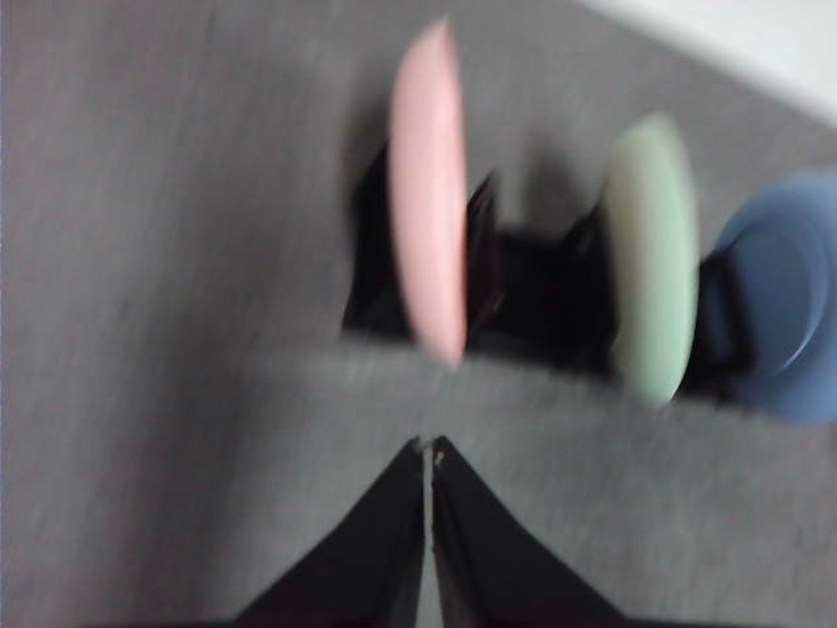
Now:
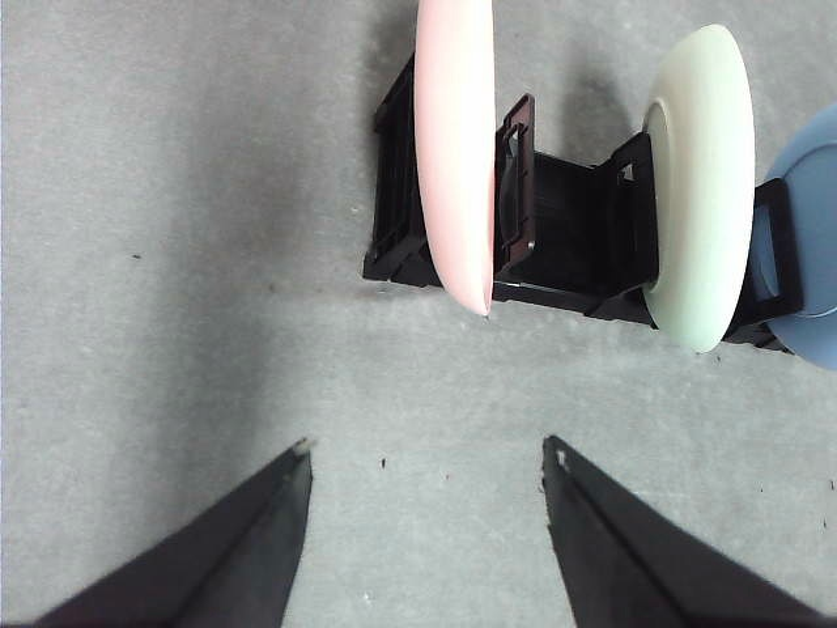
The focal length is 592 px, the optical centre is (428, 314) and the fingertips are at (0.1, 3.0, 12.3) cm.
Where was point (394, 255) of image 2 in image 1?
[372, 309]
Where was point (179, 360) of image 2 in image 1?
[164, 402]
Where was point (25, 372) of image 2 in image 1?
[12, 412]
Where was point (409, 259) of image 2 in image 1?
[387, 313]
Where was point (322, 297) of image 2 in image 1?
[304, 347]
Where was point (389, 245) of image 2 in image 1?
[367, 300]
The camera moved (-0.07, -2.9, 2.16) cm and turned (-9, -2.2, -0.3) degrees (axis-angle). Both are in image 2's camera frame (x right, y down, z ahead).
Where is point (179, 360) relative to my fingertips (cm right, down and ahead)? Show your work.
In image 1: (164, 402)
Lens distortion: small
Corrected for the turn = (164, 402) rotated by (9, 2.2, 0.3) degrees = (193, 306)
Disparity in y = 306 − 360 = -54 px
Pixels from centre = 306 − 314 = -8 px
Depth = (focal length × move down − pixels from centre × move ahead) ÷ disparity = (592 × (-2.9) − (-8) × 2.16) ÷ (-54) = (-1716.8 − (-17.28)) ÷ (-54) = -1699.52 ÷ (-54) = 31.5 cm
Right of the camera ≈ -13.1 cm
Down from the camera ≈ 2.4 cm
Offset = (right, down, depth) − fingertips = (-13.1, 2.4, 31.5) − (0.1, 3.0, 12.3) = (-13.2, -0.6, 19.2) cm
If I closed now, would that point be between the fingertips? no
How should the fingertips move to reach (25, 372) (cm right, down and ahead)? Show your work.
In image 1: (12, 412)
Lens distortion: small
Corrected for the turn = (12, 412) rotated by (9, 2.2, 0.3) degrees = (50, 315)
Disparity in y = 315 − 372 = -57 px
Pixels from centre = 315 − 314 = 1 px
Depth = (focal length × move down − pixels from centre × move ahead) ÷ disparity = (592 × (-2.9) − 1 × 2.16) ÷ (-57) = (-1716.8 − 2.16) ÷ (-57) = -1718.96 ÷ (-57) = 30.2 cm
Right of the camera ≈ -20.4 cm
Down from the camera ≈ 2.9 cm
Offset = (right, down, depth) − fingertips = (-20.4, 2.9, 30.2) − (0.1, 3.0, 12.3) = (-20.5, -0.1, 17.9) cm
If I closed now, would that point be between the fingertips? no
